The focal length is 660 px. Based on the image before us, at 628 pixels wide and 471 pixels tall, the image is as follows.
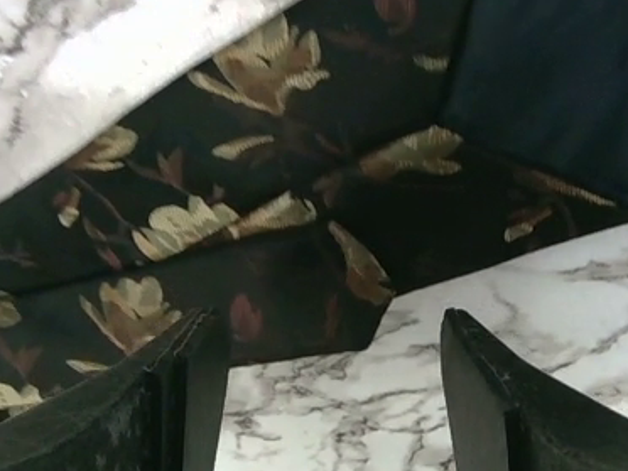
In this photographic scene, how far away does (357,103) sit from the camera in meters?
0.155

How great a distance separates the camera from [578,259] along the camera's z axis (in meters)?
0.162

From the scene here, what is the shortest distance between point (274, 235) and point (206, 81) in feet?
0.139

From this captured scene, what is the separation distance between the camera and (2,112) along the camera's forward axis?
0.186 m

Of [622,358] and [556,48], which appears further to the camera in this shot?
[622,358]

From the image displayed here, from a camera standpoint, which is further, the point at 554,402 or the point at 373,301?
the point at 373,301

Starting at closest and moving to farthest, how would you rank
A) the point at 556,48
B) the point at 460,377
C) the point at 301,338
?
the point at 460,377
the point at 556,48
the point at 301,338

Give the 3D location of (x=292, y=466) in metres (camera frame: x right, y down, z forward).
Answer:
(-0.007, 0.074, 0.211)

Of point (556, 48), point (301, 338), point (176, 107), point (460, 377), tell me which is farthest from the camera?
point (301, 338)

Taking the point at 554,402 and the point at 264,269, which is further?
the point at 264,269

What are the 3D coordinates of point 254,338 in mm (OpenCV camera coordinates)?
(-17, 29, 189)

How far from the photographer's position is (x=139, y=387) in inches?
3.85

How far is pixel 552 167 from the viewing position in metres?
0.150

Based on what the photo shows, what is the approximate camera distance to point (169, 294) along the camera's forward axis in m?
0.186

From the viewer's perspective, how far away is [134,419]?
88mm

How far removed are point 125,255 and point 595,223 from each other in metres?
0.125

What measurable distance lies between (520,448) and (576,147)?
0.094 metres

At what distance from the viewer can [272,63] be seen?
0.511 feet

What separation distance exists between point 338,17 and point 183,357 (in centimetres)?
8.4

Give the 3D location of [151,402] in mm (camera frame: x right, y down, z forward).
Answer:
(-23, 24, 96)

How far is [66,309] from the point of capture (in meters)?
0.193

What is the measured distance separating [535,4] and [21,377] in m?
0.173

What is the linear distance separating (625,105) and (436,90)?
0.042 m
